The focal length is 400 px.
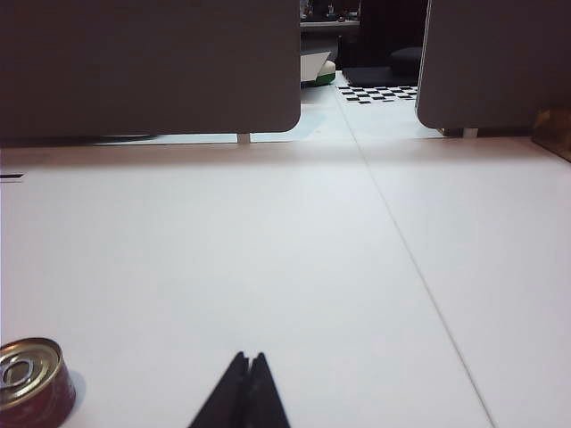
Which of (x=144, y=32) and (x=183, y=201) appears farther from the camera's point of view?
(x=144, y=32)

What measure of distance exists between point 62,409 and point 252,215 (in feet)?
0.934

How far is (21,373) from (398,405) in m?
0.235

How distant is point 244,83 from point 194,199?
24.0 cm

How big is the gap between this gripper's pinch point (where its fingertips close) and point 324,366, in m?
0.214

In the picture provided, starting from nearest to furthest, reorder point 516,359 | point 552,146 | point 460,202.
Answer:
point 516,359 < point 460,202 < point 552,146

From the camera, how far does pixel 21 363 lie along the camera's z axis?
252mm

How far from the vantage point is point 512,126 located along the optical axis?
0.724 m

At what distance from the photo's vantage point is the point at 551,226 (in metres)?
0.461

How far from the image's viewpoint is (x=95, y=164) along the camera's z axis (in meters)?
0.654

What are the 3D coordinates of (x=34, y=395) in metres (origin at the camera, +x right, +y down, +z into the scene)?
(-0.148, 0.105, 0.234)

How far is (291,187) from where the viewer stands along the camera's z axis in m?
0.565

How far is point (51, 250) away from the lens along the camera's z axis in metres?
0.435

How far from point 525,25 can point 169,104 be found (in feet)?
1.910

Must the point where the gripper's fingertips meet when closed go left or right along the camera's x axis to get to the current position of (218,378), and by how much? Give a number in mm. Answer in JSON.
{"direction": "left", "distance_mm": 42}

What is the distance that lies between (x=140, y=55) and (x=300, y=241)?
0.423 m

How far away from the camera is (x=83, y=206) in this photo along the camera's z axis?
0.525 m

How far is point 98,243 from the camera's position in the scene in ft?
1.453

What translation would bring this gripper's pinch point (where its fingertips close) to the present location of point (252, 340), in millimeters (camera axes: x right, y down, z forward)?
(-21, 62, 221)

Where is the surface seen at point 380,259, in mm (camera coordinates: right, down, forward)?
(91, 48, 409)

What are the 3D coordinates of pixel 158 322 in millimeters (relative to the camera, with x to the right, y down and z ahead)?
(-109, 91, 336)

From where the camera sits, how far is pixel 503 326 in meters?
0.326

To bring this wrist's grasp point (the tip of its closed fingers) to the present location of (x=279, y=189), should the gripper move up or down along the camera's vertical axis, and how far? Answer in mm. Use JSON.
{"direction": "up", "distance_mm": 69}

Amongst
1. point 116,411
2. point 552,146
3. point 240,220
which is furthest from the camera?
point 552,146

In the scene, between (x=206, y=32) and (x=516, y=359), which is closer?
(x=516, y=359)

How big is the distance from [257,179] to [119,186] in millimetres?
194
